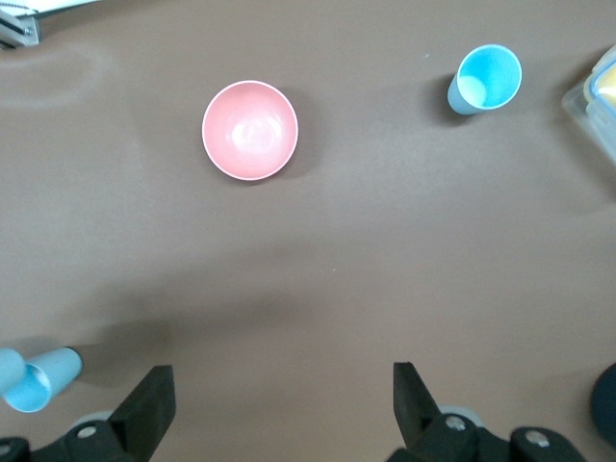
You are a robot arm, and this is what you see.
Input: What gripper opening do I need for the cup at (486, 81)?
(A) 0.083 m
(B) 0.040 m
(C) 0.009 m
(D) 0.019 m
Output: (A)
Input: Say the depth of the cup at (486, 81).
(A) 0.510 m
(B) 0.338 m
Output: (A)
